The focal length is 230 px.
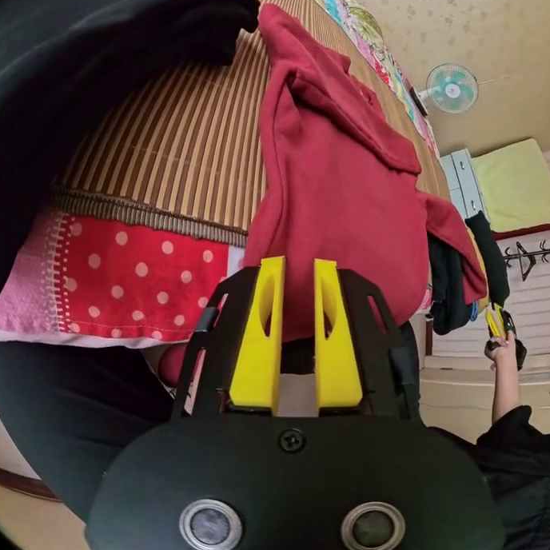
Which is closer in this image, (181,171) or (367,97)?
(181,171)

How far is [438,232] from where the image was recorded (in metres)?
0.475

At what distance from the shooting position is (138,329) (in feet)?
0.438

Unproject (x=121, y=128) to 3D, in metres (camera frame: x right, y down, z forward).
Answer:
(-0.107, -0.096, 0.114)

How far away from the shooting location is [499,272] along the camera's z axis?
559 millimetres

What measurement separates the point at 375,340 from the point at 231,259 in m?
0.112

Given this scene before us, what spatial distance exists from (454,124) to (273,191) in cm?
226.4

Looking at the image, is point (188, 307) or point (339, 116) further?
point (339, 116)

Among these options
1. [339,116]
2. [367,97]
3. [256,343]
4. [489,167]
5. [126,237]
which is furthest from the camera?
[489,167]

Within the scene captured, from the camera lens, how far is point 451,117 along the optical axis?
1.215m

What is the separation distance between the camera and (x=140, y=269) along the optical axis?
0.400 feet

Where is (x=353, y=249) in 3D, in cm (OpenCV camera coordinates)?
(8.3, -2.7, 22.7)

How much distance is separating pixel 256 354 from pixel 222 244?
96 mm

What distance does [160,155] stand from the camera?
13.0 cm

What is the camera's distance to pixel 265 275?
4.32 inches

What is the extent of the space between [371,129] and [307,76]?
0.195m

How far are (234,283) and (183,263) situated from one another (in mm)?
51

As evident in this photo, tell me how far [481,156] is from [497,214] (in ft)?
2.094

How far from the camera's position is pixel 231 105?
0.168 meters

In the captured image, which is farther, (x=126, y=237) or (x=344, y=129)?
(x=344, y=129)

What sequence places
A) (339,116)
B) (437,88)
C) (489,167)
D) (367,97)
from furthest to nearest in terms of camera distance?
(489,167) > (437,88) > (367,97) > (339,116)

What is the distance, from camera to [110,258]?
11.2 centimetres

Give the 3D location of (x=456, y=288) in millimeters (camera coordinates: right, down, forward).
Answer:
(494, 41, 492)
